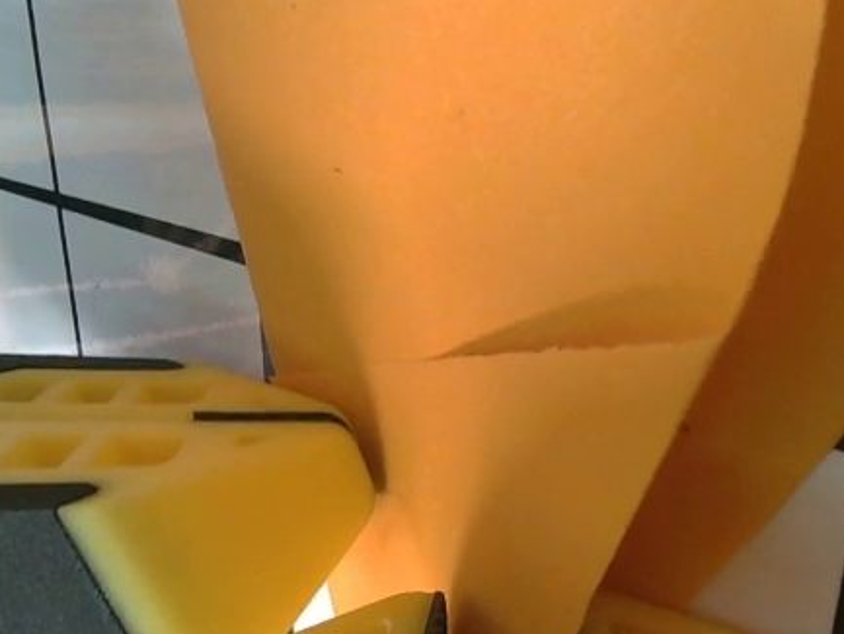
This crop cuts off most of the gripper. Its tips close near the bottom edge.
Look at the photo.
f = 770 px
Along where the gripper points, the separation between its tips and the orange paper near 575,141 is 0.8 cm.
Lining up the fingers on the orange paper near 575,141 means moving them 0.7 cm to the right and 5.7 cm up.
